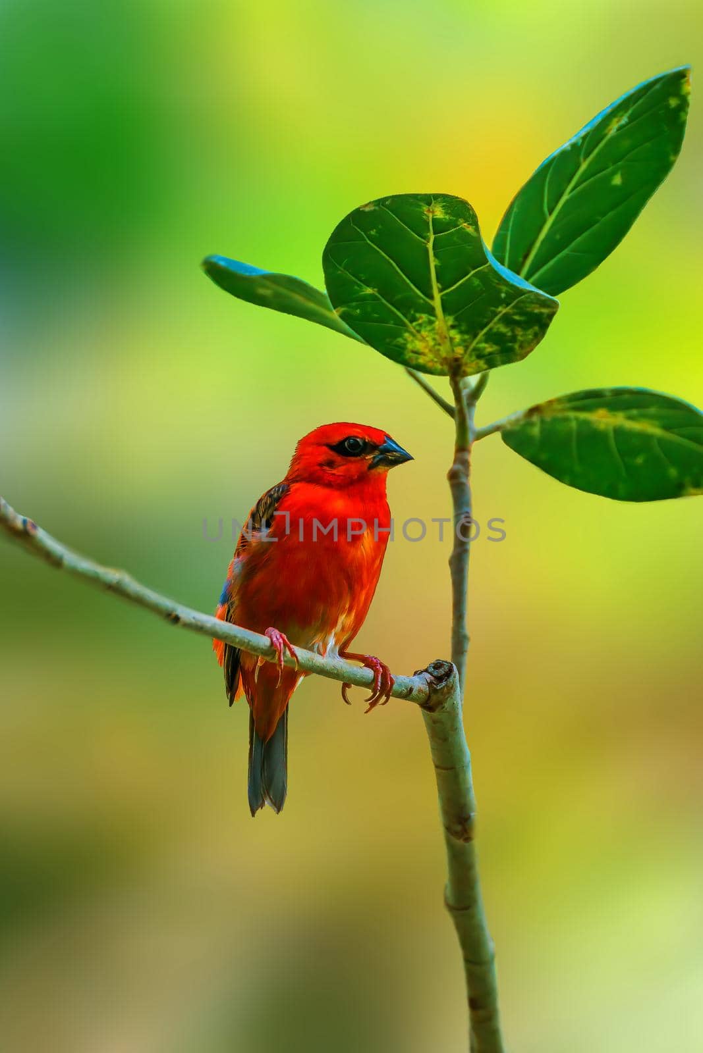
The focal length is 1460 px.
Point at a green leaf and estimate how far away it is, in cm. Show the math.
Position in the image: (430, 287)
Opposite edges: (335, 231), (535, 345)
Apparent span = √((535 − 335)² + (345 − 231)²) = 230 px
True span ≈ 6.9 cm
Depth = focal length × true span ÷ apparent span = 1460 × 6.9 ÷ 230 = 43.8 cm
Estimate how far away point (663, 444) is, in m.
0.462
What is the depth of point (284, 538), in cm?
53.9
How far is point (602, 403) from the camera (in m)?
0.465
